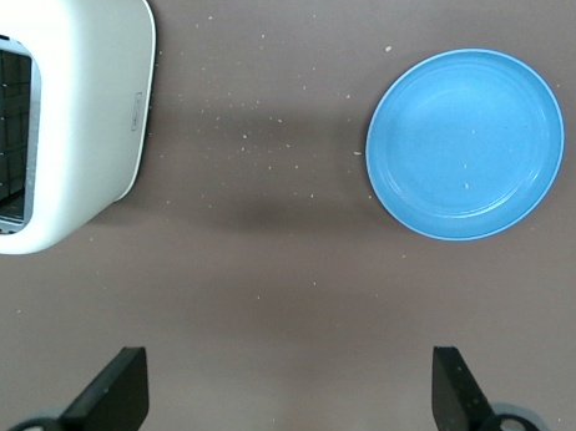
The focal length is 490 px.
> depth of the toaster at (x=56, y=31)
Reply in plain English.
I'd estimate 32.4 centimeters.
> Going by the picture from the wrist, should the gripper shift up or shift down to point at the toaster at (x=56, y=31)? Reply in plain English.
Go up to aim at the toaster at (x=56, y=31).
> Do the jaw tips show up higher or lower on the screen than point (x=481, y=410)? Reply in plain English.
The jaw tips are higher in the image.
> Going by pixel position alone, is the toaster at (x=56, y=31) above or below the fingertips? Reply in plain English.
In the photo, the toaster at (x=56, y=31) is above the fingertips.
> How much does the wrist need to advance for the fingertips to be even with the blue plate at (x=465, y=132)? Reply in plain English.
I'd say 34.2 centimeters.
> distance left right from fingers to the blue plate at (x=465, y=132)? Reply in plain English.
My estimate is 15.8 centimeters right.
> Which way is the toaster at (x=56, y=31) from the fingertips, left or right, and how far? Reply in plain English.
Best guess: 16.9 centimeters left.
